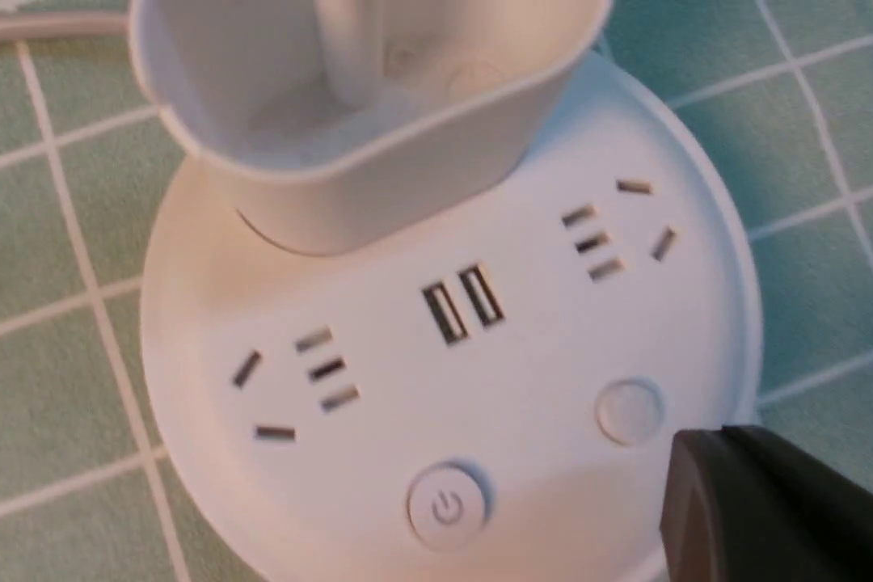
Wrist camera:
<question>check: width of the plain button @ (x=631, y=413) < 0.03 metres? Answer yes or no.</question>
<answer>Yes</answer>
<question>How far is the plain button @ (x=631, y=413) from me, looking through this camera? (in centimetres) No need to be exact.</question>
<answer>About 15 centimetres</answer>
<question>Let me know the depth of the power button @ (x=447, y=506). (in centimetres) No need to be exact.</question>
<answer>About 15 centimetres</answer>
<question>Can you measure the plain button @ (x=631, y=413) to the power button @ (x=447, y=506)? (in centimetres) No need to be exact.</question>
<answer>About 4 centimetres</answer>
